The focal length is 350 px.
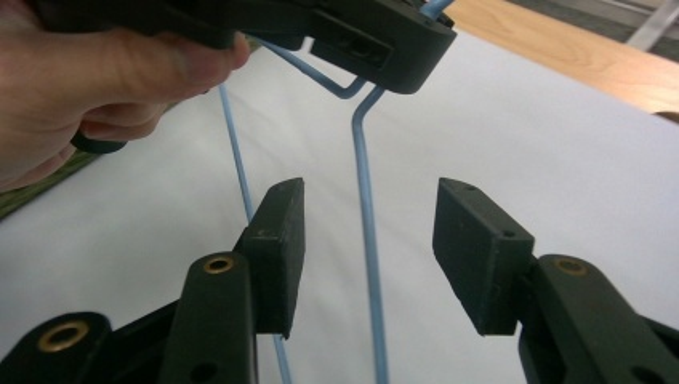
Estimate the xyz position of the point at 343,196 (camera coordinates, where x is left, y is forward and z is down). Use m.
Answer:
(-0.004, 0.271, 0.003)

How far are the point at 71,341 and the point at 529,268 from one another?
85 mm

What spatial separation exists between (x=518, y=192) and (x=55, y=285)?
351 mm

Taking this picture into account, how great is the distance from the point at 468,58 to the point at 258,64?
0.208 m

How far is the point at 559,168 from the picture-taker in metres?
0.263

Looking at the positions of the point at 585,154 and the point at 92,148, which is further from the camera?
the point at 585,154

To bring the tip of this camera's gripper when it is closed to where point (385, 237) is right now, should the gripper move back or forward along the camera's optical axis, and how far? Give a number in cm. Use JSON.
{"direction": "forward", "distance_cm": 13.8}

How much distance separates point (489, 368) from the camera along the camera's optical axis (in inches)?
7.99

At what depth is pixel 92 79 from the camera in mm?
104

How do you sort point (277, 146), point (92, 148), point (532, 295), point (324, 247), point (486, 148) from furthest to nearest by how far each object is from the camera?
point (277, 146)
point (486, 148)
point (324, 247)
point (92, 148)
point (532, 295)

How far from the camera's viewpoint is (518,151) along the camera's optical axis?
27.5cm

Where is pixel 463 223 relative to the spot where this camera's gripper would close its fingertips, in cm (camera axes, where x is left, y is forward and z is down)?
(-2.2, -2.6, 0.1)

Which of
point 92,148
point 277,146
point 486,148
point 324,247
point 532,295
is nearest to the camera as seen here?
point 532,295

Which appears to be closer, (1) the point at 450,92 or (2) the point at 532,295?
(2) the point at 532,295

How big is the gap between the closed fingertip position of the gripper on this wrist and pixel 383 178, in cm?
16.6

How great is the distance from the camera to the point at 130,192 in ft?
0.961

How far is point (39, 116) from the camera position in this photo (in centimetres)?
10.9

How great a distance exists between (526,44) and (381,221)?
0.263m

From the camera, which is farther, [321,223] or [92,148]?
[321,223]

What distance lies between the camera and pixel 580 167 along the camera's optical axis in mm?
262

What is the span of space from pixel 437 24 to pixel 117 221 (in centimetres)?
28.2

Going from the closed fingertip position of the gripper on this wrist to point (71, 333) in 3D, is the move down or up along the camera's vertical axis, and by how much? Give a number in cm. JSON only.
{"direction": "down", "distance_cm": 1.6}

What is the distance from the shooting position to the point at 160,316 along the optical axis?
0.214ft

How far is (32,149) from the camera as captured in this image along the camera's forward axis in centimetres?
11.8

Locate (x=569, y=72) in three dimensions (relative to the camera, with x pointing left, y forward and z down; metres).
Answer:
(-0.225, 0.337, -0.116)

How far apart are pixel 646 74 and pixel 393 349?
0.349 m

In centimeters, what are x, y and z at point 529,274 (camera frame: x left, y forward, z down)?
(-4.0, 7.3, 1.8)
